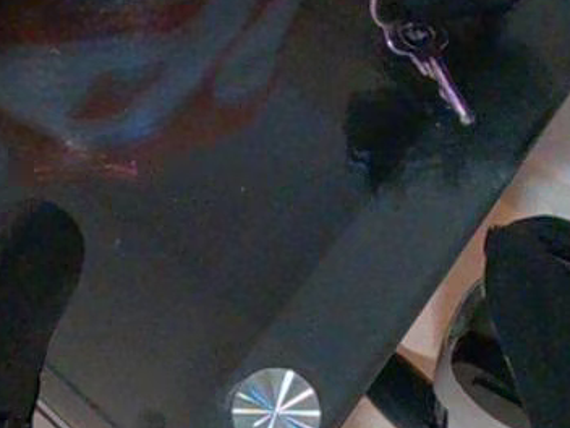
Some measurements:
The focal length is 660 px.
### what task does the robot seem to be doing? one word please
picking

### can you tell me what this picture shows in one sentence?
a close view of a dark, glossy tabletop with keys near the top right, a round shiny metal disc at the bottom, and black gripper fingers at the sides.

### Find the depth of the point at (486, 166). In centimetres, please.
25.7 cm

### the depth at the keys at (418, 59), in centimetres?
27.0 cm

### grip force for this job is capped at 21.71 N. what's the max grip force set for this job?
21.71 N

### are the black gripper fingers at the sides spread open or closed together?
spread open

